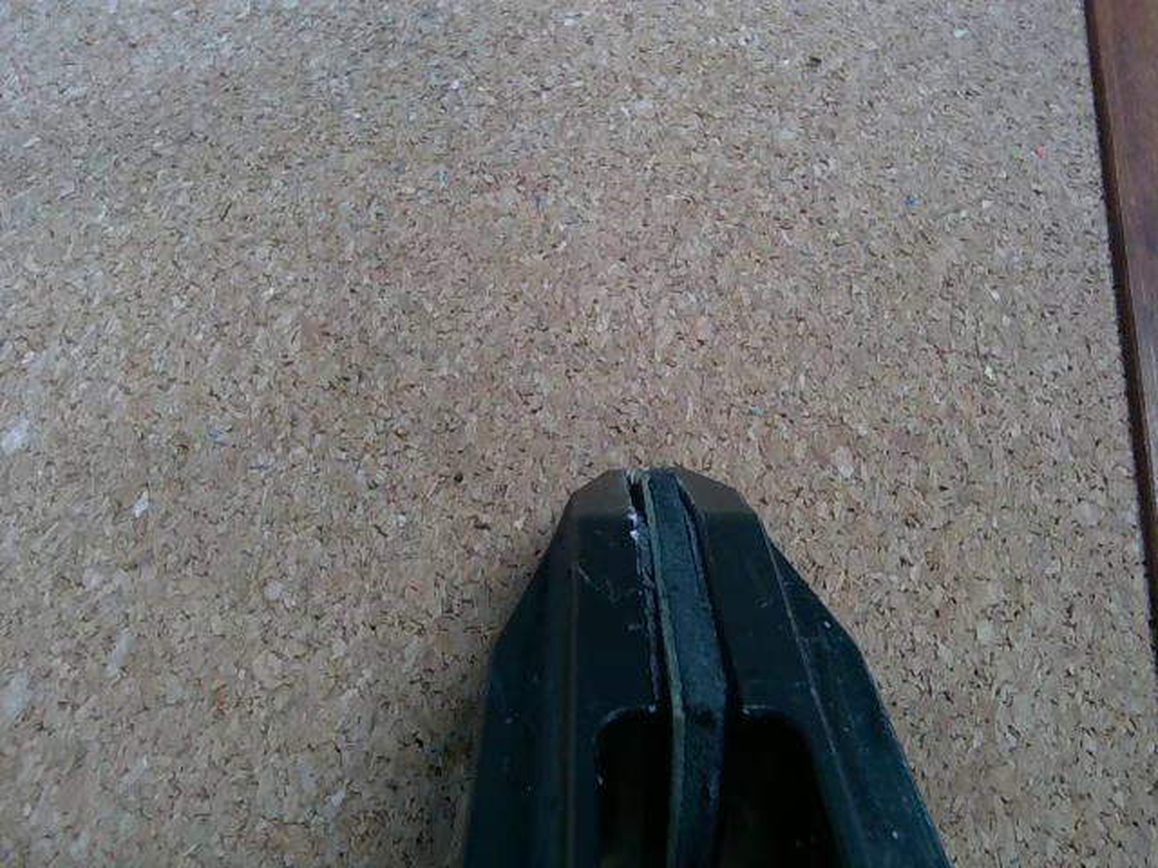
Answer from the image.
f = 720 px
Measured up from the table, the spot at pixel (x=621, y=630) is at 3.5cm.
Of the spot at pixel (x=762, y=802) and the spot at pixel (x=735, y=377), the spot at pixel (x=735, y=377) is lower.
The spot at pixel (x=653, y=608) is 3.3cm above the table.
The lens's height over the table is 10.1cm.
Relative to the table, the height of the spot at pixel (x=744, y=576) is 3.1cm.
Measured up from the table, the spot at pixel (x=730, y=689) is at 3.7cm.
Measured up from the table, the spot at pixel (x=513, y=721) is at 3.3cm.
